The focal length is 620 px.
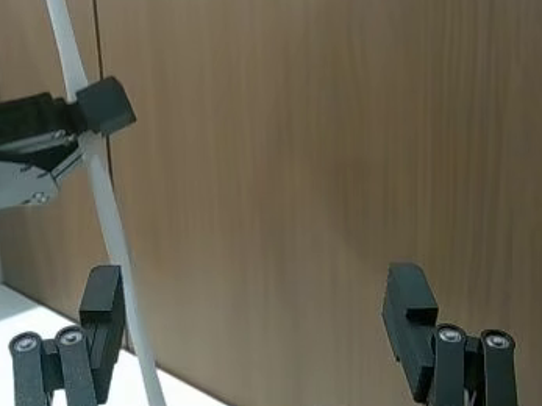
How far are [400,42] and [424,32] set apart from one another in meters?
0.018

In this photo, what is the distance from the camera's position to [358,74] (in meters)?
0.438

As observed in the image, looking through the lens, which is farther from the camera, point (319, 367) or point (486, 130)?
point (319, 367)

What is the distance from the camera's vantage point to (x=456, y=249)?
41.1 cm

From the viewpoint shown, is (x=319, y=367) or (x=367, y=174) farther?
(x=319, y=367)

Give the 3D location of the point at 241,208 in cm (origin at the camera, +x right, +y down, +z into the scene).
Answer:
(-2.7, 0.5, 54.2)

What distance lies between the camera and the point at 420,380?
6.23 inches

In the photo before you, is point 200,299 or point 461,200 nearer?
point 461,200

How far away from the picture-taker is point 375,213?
449 mm

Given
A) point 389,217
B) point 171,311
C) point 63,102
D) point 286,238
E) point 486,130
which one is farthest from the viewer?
point 171,311

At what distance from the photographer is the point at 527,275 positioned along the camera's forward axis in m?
0.382

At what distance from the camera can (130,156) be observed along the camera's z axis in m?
0.646

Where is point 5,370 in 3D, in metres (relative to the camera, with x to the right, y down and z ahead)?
(-0.302, 0.191, 0.672)

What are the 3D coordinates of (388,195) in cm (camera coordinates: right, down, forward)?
(8.1, -0.5, 43.9)

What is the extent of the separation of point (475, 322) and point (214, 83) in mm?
286

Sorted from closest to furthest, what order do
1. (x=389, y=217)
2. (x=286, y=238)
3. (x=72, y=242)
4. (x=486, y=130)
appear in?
(x=486, y=130)
(x=389, y=217)
(x=286, y=238)
(x=72, y=242)

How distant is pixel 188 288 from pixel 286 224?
164 millimetres

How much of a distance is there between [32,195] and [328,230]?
0.254m

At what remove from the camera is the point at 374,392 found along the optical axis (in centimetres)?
48.0

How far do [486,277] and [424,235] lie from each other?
48 mm

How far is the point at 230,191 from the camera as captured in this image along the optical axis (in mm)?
547

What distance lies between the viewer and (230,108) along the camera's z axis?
1.729 ft

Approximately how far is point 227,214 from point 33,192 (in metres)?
0.284
